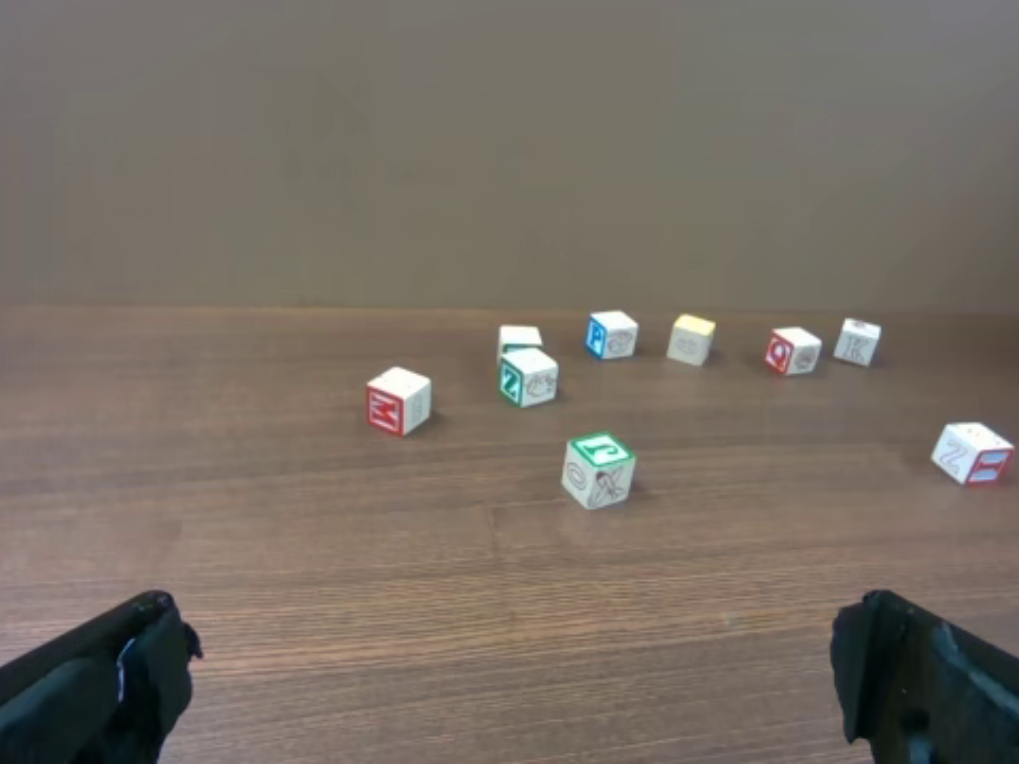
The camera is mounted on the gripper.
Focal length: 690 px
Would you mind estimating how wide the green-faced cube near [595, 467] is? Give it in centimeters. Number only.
4.0
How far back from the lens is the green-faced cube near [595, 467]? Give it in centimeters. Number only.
38.5
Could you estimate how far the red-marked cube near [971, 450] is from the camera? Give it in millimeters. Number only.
448
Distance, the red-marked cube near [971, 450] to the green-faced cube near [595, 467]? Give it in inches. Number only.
10.3
